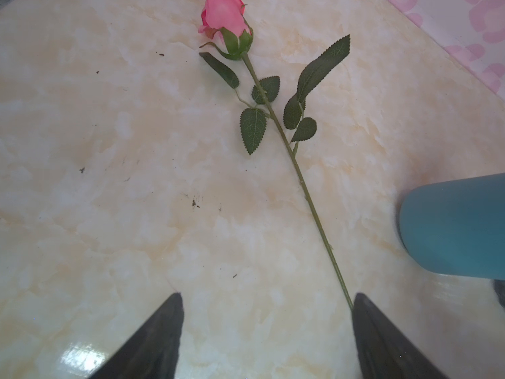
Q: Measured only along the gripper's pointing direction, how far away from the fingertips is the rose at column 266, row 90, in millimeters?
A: 212
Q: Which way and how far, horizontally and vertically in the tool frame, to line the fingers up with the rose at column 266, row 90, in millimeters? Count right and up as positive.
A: 4, 56
